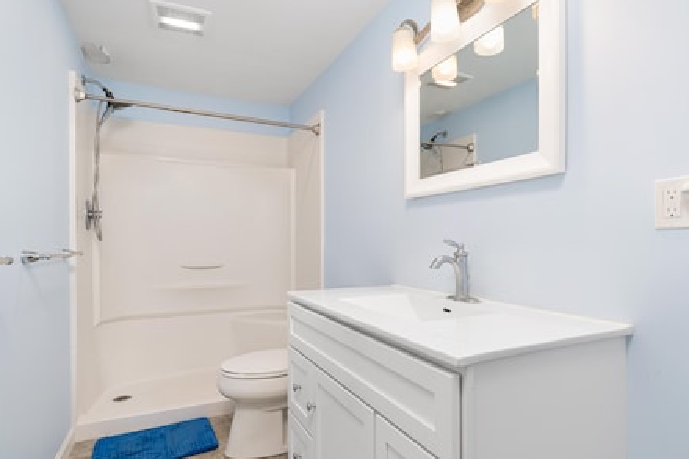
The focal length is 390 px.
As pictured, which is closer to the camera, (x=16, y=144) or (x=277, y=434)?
(x=16, y=144)

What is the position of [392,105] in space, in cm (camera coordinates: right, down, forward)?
(22, -55, 173)

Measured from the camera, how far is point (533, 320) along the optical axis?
97 cm

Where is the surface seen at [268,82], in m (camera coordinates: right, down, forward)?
(-0.51, -1.00, 2.67)

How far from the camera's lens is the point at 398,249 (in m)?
1.70

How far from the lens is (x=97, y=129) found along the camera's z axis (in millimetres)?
2487

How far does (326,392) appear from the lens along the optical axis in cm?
120

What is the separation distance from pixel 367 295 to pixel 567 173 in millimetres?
774

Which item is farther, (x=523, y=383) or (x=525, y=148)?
(x=525, y=148)

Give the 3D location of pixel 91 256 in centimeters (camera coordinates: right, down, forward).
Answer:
(-154, 17, 240)

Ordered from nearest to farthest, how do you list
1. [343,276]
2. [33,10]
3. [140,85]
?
[33,10]
[343,276]
[140,85]

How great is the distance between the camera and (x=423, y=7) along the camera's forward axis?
5.11ft

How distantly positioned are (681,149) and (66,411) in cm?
254

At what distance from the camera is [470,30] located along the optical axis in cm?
128

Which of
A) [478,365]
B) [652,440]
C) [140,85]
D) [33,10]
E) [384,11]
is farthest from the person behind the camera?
[140,85]

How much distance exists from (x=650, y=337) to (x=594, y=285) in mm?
157

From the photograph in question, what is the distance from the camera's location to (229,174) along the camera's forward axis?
2.92 m

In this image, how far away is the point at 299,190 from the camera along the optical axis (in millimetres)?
2941

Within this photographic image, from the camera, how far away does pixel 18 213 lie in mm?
1286

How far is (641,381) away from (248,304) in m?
2.55

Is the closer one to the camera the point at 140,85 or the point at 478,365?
the point at 478,365

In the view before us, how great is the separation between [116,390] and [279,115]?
7.41 feet

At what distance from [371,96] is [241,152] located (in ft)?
4.86
